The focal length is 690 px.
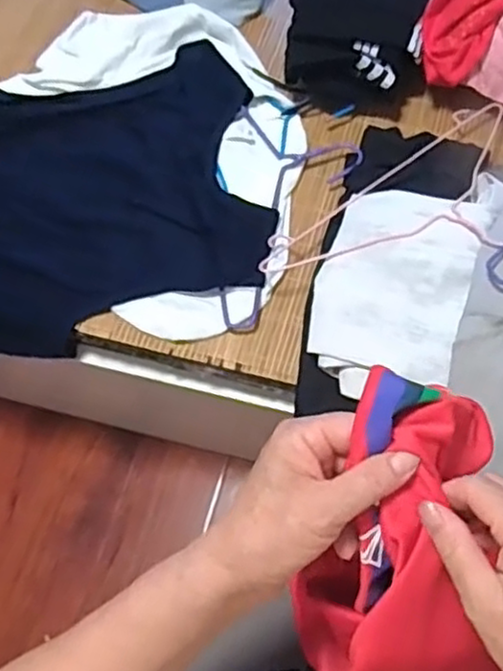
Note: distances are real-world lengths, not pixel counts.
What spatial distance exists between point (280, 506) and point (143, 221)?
53.7 centimetres

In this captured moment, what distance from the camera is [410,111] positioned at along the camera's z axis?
862 millimetres

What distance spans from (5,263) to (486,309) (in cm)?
55.6

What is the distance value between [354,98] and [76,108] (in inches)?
13.91

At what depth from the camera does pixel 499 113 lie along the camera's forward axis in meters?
0.814

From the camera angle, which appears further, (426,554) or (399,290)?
(399,290)

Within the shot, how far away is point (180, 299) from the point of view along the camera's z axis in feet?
2.590

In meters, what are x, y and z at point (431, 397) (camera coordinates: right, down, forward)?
(0.099, 0.033, 0.366)

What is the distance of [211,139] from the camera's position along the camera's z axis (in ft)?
2.836

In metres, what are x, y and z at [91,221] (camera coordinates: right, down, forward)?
(-0.183, -0.134, 0.830)

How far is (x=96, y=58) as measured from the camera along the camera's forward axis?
0.929m

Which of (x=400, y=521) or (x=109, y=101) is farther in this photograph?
(x=109, y=101)

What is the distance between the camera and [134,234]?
81.9 cm

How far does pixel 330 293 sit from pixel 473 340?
0.529 ft

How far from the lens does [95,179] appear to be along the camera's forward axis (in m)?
0.846

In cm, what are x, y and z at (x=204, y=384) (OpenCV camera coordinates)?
(-5.1, 5.6, 80.8)

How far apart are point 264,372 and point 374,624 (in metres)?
0.381

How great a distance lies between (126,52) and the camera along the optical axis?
0.925 meters

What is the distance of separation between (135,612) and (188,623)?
0.089 ft

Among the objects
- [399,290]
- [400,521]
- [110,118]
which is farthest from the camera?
[110,118]

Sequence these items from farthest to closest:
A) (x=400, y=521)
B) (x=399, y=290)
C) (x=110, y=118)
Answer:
(x=110, y=118) → (x=399, y=290) → (x=400, y=521)

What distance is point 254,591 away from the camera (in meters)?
0.362

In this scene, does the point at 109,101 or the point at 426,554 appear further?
the point at 109,101
